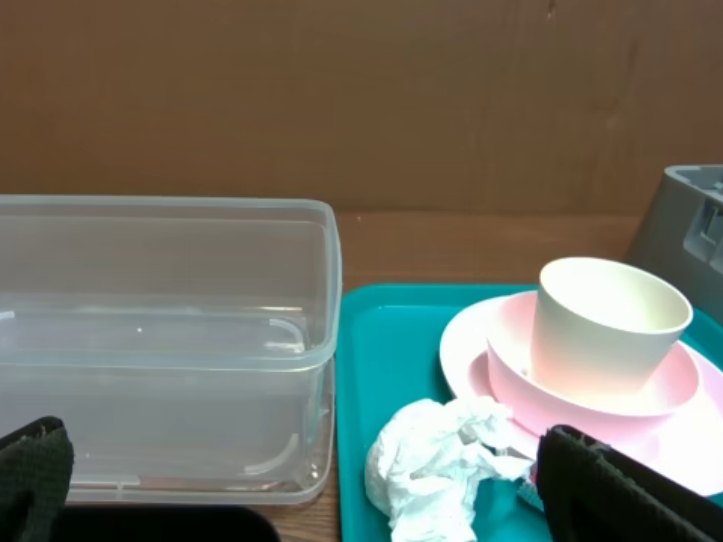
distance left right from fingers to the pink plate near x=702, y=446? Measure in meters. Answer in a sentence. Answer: The sideways correction needed to align the end effector with the pink plate near x=702, y=446 is 0.227m right.
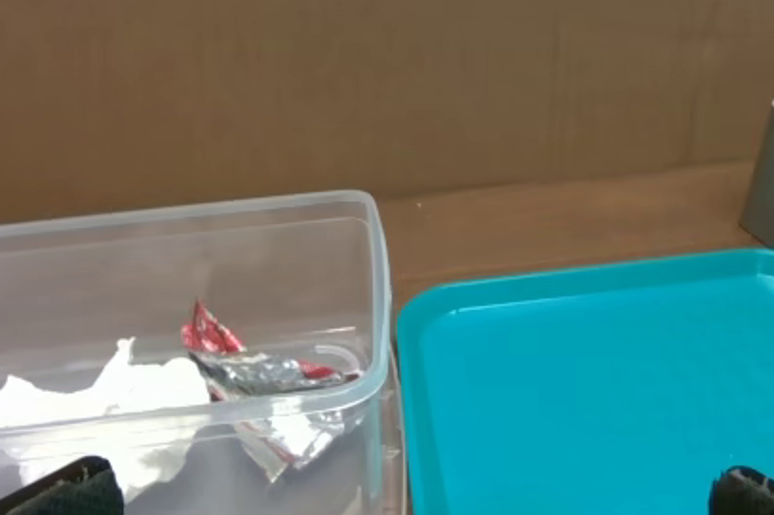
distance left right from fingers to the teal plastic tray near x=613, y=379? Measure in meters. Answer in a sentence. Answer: The sideways correction needed to align the end effector with the teal plastic tray near x=613, y=379 is 0.114m right.
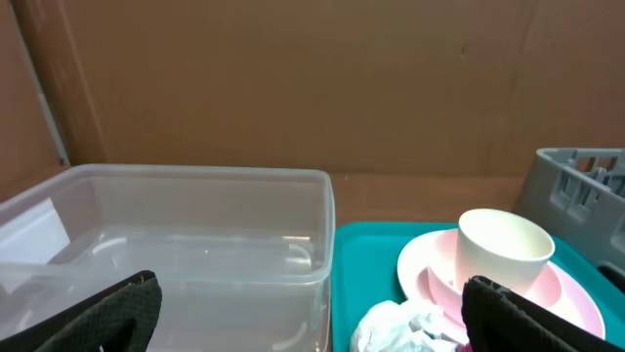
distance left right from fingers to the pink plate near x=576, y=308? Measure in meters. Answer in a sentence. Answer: The sideways correction needed to align the end effector with the pink plate near x=576, y=308 is 0.251m right.
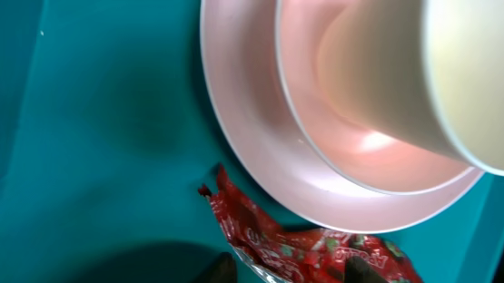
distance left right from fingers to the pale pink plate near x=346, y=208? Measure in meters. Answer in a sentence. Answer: The sideways correction needed to align the end effector with the pale pink plate near x=346, y=208 is 0.030m right.
